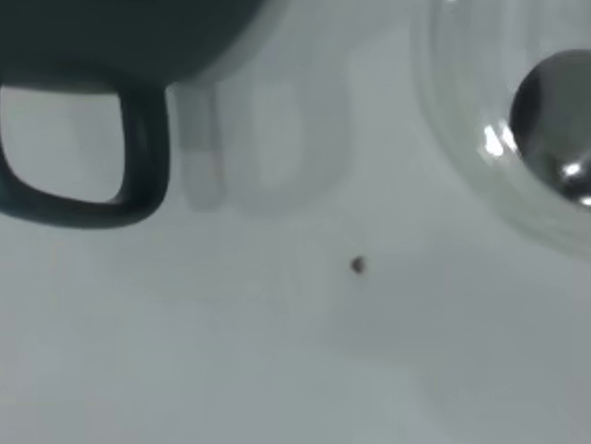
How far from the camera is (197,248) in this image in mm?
336

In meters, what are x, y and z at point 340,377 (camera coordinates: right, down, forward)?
(0.011, 0.038, 0.307)

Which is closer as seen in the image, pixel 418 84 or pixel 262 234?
pixel 418 84

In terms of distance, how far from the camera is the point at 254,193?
1.051ft

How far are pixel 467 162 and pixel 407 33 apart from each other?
33 millimetres

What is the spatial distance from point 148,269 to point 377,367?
3.22 inches

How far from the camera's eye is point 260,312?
322 mm

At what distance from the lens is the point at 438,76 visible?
28.1 centimetres

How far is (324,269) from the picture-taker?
12.10 inches

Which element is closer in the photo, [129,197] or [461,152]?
[461,152]

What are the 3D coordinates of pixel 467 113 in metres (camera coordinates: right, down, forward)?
(0.038, -0.024, 0.277)

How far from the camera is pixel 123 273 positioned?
0.357 meters

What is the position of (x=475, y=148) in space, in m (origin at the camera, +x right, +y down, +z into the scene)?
(0.040, -0.016, 0.276)

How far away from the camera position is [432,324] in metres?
0.288

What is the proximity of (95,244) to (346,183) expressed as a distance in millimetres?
97

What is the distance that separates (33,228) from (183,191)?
68 millimetres

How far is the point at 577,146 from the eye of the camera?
0.731 ft

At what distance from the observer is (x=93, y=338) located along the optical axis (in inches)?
14.49

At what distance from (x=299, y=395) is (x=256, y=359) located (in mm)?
16

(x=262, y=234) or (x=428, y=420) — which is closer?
(x=428, y=420)

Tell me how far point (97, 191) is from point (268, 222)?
0.224ft
